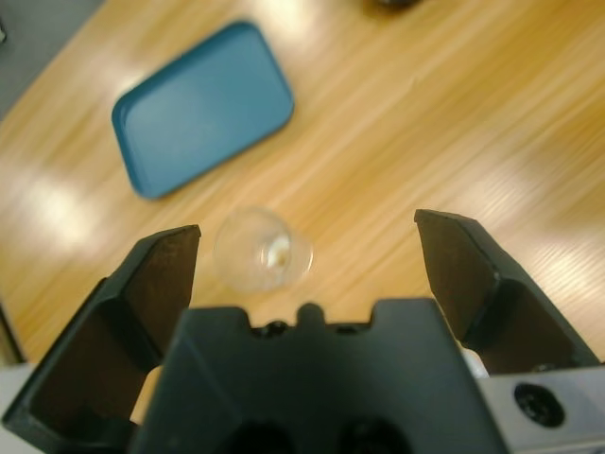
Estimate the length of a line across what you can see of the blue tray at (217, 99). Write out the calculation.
Real span ≈ 24.2 cm
Opposite edges: (122, 155), (276, 63)
Span in the image = √((276 - 122)² + (155 - 63)²) = 179 px
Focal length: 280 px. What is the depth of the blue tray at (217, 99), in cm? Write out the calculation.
Distance = focal length × real span / span in the image = 280 × 24.2 / 179 = 37.9 cm
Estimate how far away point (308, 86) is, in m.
0.33
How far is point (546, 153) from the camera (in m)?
0.26
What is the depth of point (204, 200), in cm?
34.8
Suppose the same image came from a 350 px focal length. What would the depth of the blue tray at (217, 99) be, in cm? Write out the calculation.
Distance = focal length × real span / span in the image = 350 × 24.2 / 179 = 47.3 cm
